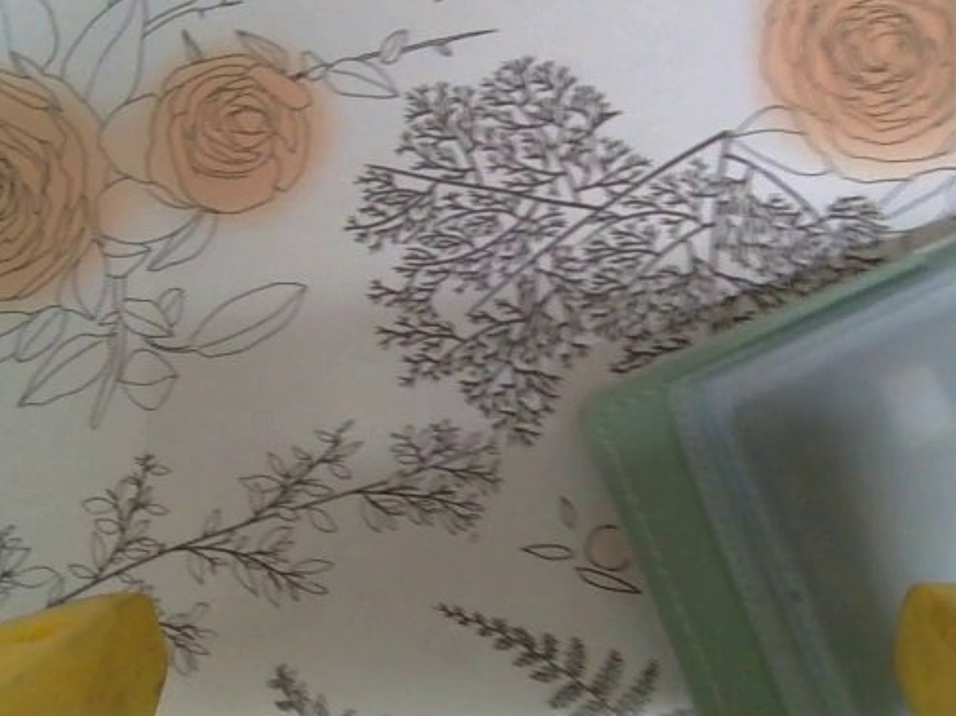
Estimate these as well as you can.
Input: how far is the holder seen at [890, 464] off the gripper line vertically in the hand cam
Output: 0.008 m up
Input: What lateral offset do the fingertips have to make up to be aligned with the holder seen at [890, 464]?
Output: 0.054 m right
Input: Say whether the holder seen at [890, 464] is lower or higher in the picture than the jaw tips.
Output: higher
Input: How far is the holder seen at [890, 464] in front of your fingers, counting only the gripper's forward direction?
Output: approx. 0.024 m
